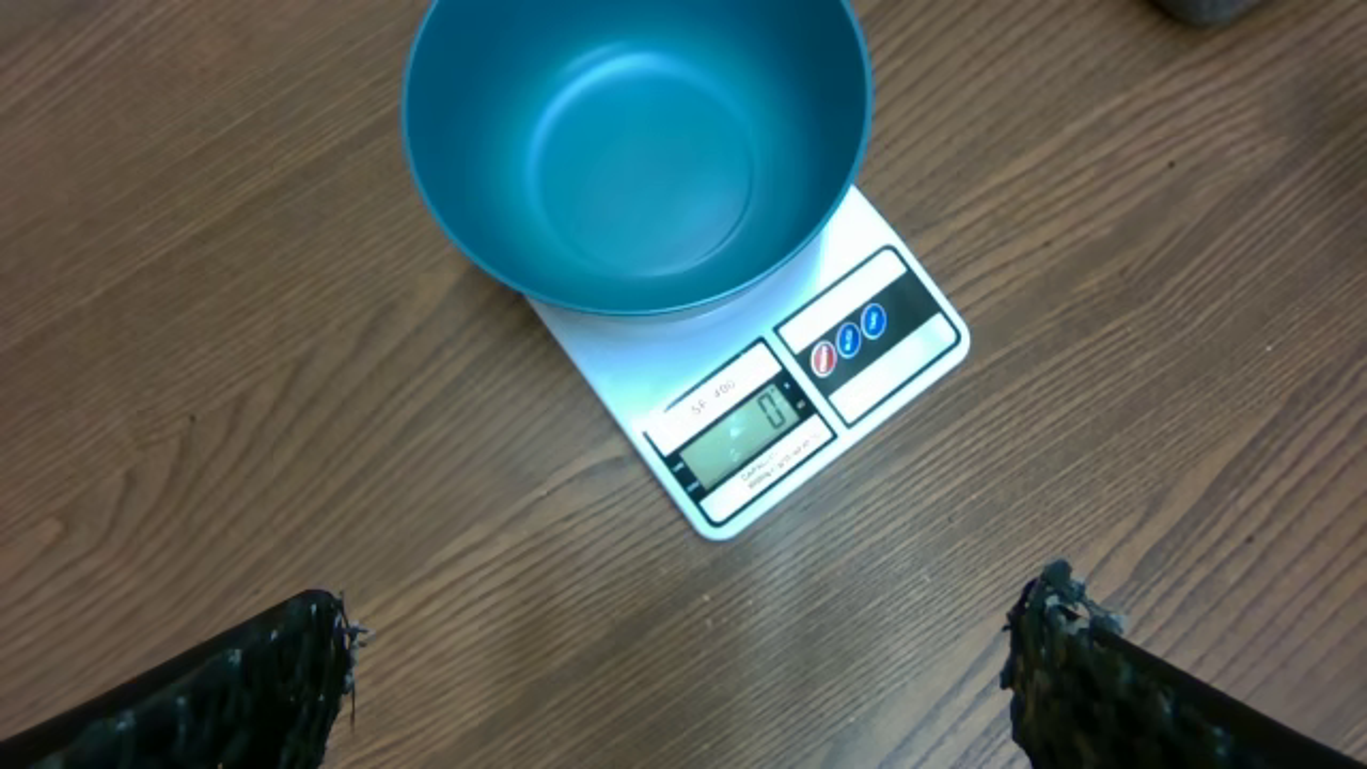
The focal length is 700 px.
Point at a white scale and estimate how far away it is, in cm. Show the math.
Location: (748, 385)
Opposite edges: (622, 427), (892, 229)
Apparent size = √((892 - 622)² + (427 - 229)²) = 335 px
True size ≈ 15.2 cm
Depth = focal length · true size / apparent size = 700 · 15.2 / 335 = 31.8 cm
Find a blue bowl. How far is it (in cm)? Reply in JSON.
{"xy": [637, 129], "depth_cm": 30.9}
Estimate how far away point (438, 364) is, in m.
0.334
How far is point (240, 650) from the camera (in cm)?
7.4
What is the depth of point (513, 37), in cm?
28.5
